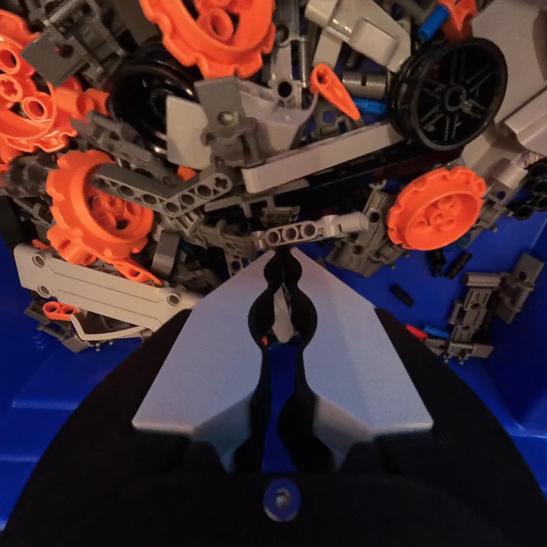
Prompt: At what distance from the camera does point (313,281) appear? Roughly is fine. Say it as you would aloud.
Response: eleven centimetres

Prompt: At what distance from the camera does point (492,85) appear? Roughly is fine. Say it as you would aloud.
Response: ten centimetres

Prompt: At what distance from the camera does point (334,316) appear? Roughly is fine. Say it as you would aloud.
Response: nine centimetres

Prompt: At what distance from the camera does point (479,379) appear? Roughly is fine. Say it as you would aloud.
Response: eighteen centimetres

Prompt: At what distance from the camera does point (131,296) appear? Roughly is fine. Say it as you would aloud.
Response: fourteen centimetres

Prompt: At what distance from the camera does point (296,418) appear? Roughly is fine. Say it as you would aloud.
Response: sixteen centimetres

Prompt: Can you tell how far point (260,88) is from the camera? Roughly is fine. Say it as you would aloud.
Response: ten centimetres

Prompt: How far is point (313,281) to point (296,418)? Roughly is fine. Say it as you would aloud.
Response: nine centimetres

